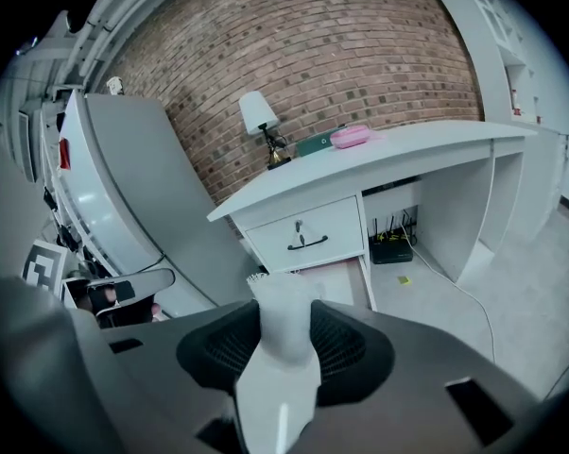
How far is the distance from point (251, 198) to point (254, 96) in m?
0.630

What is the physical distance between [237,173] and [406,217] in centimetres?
118.9

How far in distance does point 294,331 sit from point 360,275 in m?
0.543

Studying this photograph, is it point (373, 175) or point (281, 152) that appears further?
point (281, 152)

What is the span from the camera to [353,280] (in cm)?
52.5

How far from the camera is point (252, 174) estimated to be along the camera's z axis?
88.4 cm

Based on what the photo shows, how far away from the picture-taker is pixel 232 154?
0.826 metres

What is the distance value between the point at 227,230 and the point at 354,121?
1.094m

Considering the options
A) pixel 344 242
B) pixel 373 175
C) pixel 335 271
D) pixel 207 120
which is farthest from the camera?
pixel 207 120

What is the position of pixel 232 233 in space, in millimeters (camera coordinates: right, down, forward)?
(-393, 50, 1036)

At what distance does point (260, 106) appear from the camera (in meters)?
0.567

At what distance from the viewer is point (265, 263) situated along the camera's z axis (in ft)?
1.557

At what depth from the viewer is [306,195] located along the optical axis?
328mm

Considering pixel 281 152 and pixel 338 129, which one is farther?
pixel 281 152

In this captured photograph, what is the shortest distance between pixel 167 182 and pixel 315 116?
0.874 metres

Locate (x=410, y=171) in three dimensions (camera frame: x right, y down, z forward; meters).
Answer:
(0.309, -0.138, 0.271)

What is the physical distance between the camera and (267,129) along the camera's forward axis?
730 mm

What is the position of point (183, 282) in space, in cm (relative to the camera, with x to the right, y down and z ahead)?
(-45.3, 25.1, 54.3)

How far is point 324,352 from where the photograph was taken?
0.072 metres

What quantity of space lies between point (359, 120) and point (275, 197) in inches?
31.10

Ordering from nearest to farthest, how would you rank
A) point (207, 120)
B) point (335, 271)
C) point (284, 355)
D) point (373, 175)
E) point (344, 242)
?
point (284, 355), point (373, 175), point (344, 242), point (335, 271), point (207, 120)

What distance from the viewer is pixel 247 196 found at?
1.121 feet

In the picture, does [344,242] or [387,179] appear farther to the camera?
[344,242]
